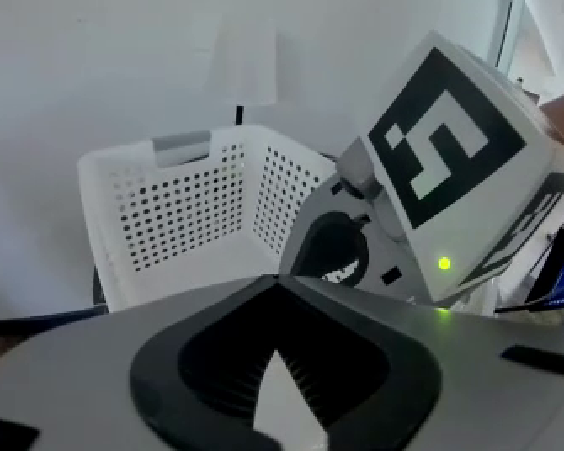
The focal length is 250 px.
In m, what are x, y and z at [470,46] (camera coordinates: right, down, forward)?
(1.062, -0.893, 0.965)

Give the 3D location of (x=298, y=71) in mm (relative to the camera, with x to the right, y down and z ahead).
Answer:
(55, -459, 667)

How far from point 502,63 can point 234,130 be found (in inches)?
72.81

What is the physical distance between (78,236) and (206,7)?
0.73m

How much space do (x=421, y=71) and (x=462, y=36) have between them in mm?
1467

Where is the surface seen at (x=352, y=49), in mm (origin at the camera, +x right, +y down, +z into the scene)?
(249, -576, 697)

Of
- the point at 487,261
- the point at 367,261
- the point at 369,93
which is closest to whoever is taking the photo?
the point at 487,261

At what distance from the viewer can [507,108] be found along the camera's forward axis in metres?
0.06

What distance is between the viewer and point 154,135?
0.58 meters

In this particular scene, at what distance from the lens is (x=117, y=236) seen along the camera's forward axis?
0.995 ft

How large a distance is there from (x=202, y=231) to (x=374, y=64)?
84.1 cm

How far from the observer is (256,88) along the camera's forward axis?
454mm

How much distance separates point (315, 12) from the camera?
1.844 ft

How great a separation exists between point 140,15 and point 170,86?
185 mm

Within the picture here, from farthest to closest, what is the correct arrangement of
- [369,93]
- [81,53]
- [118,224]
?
[369,93]
[81,53]
[118,224]

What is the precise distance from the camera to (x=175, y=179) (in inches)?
12.68

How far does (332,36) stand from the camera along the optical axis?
636 mm

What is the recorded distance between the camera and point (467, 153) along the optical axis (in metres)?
0.07

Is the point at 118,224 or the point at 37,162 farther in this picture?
the point at 37,162

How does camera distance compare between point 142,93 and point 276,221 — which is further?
point 142,93

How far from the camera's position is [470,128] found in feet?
0.24

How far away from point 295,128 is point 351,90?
0.26 meters
